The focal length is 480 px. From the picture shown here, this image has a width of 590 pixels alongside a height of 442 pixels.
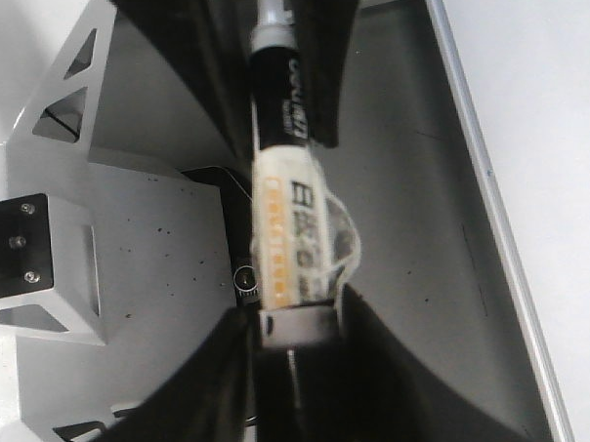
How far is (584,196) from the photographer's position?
1.152ft

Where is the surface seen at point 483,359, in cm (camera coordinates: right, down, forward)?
(40.1, 29.5, 104.6)

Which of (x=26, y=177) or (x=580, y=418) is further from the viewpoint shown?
(x=26, y=177)

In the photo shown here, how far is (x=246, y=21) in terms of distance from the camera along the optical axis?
4.94 inches

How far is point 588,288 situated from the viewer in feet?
1.165

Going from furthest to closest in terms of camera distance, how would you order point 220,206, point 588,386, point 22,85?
point 220,206
point 22,85
point 588,386

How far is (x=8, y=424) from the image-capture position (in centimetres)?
42.9

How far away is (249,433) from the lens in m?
0.150

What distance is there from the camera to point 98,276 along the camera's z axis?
0.553m

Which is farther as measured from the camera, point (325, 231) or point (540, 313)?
point (540, 313)

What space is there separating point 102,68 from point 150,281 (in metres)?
0.291

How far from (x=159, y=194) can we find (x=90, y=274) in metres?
0.209

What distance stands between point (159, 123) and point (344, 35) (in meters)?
1.169

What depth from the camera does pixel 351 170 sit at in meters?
1.179

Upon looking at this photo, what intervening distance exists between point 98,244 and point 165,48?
506 millimetres

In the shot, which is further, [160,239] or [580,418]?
[160,239]

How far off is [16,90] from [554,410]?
53.9cm

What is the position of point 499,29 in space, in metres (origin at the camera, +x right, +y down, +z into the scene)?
(0.170, -0.159, 0.401)

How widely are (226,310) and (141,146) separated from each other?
54.7cm

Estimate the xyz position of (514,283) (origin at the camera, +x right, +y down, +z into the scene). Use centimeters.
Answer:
(18.2, 5.2, 40.7)

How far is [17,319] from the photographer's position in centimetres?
42.5

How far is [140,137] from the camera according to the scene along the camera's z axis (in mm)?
1200

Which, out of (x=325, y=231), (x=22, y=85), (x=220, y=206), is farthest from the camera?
(x=220, y=206)
